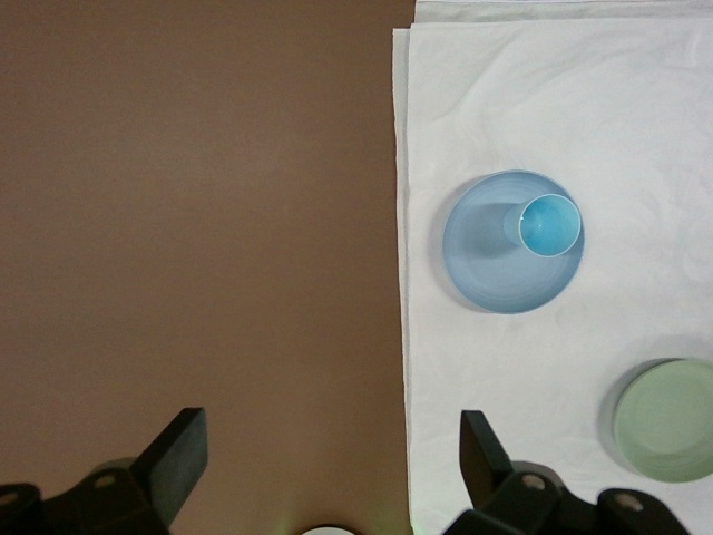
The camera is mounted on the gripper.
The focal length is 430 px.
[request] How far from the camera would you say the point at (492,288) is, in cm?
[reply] 61.4 centimeters
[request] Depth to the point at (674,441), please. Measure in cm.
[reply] 65.7 centimeters
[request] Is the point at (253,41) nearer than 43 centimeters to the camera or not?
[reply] No
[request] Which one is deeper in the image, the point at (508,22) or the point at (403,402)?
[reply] The point at (403,402)
